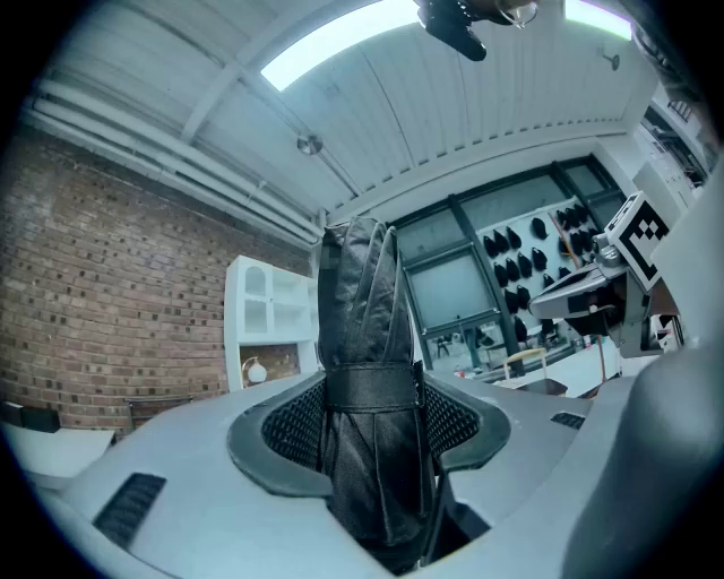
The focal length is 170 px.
Estimate how far from the lens pixel [235, 282] is. Reply in plain English.
The range from the camera to pixel [235, 282] is 108 cm.

Q: distance between pixel [449, 264] and pixel [216, 210]? Reply in plain English.
Taking depth into account, pixel [449, 264] and pixel [216, 210] are 249 cm apart.

Could you estimate how far pixel [419, 137] is from the camera? Reply in plain English.
Pixel [419, 137] has a depth from the camera of 135 cm.

